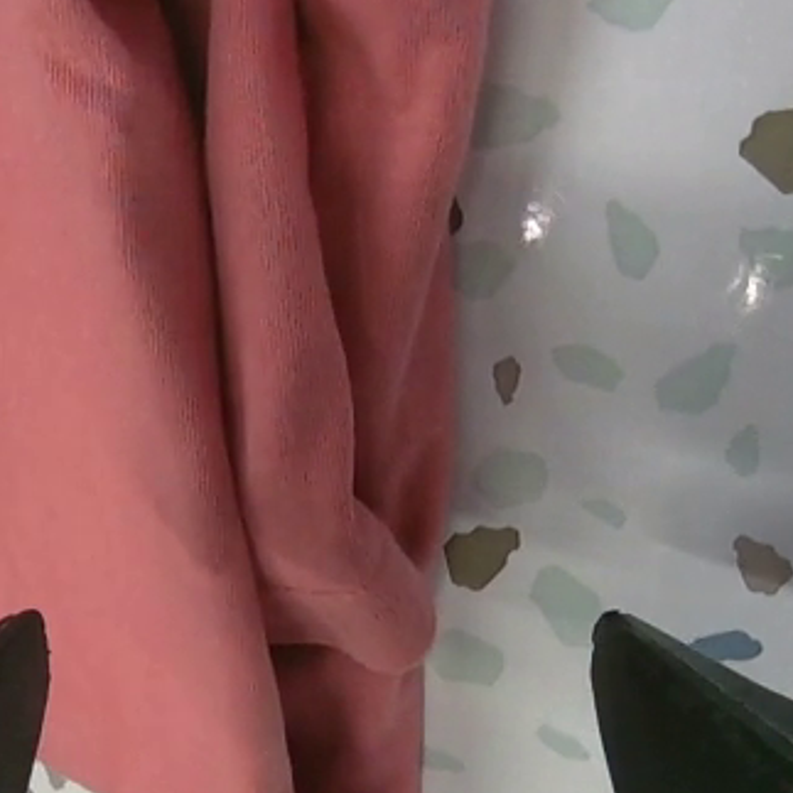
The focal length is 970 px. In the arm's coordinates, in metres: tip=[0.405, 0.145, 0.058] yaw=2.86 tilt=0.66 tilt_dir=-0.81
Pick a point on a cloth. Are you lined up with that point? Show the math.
Cloth: pixel (42, 222)
Going straight down, the gripper lands at: (364, 593)
Error right in the image ≈ -0.052 m
Error up in the image ≈ 0.055 m
Image right, in the arm's axes = (cos(yaw), sin(yaw)) = (cos(2.86), sin(2.86)) = (-0.961, 0.278)
Image up, in the arm's axes = (-sin(yaw), cos(yaw)) = (-0.278, -0.961)
Move = error right × image right + error up × image up = -0.052 × (-0.961, 0.278) + 0.055 × (-0.278, -0.961) = (0.035, -0.067) m
New position = tip + move = (0.405, 0.145) + (0.035, -0.067) = (0.440, 0.078) m
Distance to move = √(0.035² + (-0.067)²) = 0.076 m
Lined up (within 0.02 m)? 0.076 ≥ 0.02, so no
